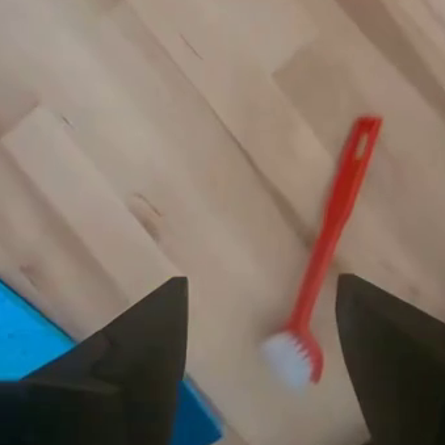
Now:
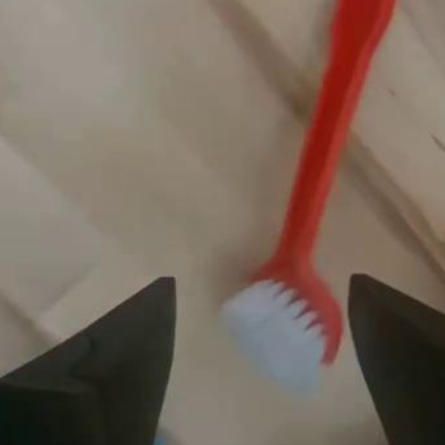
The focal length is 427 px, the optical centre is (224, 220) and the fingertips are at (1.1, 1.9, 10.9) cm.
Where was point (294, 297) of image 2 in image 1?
[297, 341]
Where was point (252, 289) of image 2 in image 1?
[276, 337]
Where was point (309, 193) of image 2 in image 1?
[306, 289]
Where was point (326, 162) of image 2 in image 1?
[316, 274]
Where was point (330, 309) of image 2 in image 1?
[316, 350]
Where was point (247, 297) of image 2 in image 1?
[273, 341]
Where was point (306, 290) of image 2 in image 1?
[304, 339]
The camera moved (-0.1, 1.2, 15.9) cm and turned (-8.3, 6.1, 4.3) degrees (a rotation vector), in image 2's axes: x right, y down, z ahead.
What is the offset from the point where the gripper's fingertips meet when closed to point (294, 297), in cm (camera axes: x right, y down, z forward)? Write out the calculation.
Same point in image 1: (297, 341)
Lens distortion: small
Without the rotation = (297, 341) rotated by (8.3, -6.1, -4.3) degrees = (256, 271)
Parallax in x = 256 - 294 = -38 px
Pixels from centre = 256 - 224 = 32 px
Depth = (focal length * move right - pixels from centre * move ahead) / parallax = (427 * (-0.1) - 32 * 15.9) / (-38) = (-42.7 - 508.8) / (-38) = -551.5 / (-38) = 14.5 cm
Right of the camera = (x - centre x) * depth / focal length = (294 - 224) * 14.5 / 427 = 2.4 cm
Down from the camera = (y - centre y) * depth / focal length = (297 - 220) * 14.5 / 427 = 2.6 cm
Offset = (right, down, depth) - fingertips = (2.4, 2.6, 14.5) - (1.1, 1.9, 10.9) = (1.3, 0.7, 3.6) cm
Between the fingers? no
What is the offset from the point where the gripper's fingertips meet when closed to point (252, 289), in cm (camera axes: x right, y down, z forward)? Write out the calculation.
Same point in image 1: (276, 337)
Lens distortion: small, but the shift is too small to rely on once the turn is undone
Estimated depth: about 15.3 cm
Right of the camera = (x - centre x) * depth / focal length = (252 - 224) * 15.3 / 427 = 1.0 cm
Down from the camera = (y - centre y) * depth / focal length = (289 - 220) * 15.3 / 427 = 2.5 cm
Offset = (right, down, depth) - fingertips = (1.0, 2.5, 15.3) - (1.1, 1.9, 10.9) = (-0.1, 0.6, 4.4) cm
Between the fingers? no
